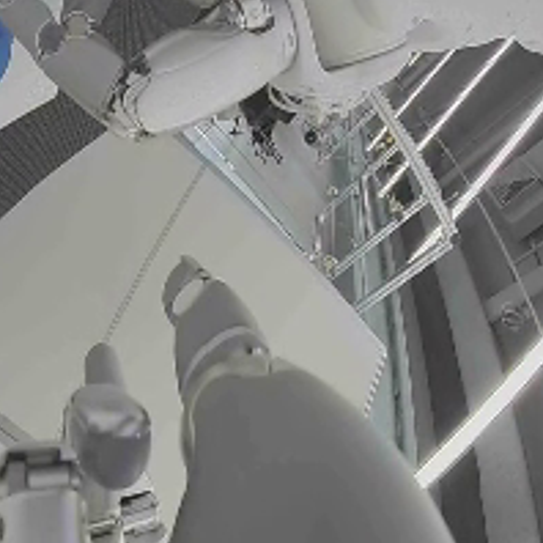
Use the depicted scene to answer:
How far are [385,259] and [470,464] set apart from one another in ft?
4.475

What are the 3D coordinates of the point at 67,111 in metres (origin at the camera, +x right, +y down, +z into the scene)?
(-0.235, -0.172, 0.407)

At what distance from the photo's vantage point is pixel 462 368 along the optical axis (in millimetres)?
2367

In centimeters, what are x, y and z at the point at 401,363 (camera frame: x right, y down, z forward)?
(89.6, 46.0, 244.1)

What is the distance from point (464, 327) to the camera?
2.492m

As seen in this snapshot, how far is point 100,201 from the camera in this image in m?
1.000

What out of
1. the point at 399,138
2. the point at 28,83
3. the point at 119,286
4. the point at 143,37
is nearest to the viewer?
the point at 28,83

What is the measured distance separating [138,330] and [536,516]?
2.063 meters

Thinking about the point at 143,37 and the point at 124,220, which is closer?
the point at 143,37

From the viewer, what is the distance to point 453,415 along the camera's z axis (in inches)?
87.27

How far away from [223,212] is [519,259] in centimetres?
237.1

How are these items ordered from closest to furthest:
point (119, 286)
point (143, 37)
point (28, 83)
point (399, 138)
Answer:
point (28, 83)
point (143, 37)
point (119, 286)
point (399, 138)

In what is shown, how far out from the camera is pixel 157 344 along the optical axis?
1005 mm

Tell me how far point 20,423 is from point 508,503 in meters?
2.318

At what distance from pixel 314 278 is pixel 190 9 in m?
0.879

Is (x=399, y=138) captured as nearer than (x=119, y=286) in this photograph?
No

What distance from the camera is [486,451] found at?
1.975 m

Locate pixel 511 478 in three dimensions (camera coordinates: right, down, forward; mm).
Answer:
(1412, 815, 1750)

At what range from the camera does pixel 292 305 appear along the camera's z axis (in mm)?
1264

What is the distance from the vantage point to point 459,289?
2.682 meters

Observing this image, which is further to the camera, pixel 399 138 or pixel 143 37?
pixel 399 138

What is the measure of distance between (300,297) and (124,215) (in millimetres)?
613

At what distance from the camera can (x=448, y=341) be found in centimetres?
252.9
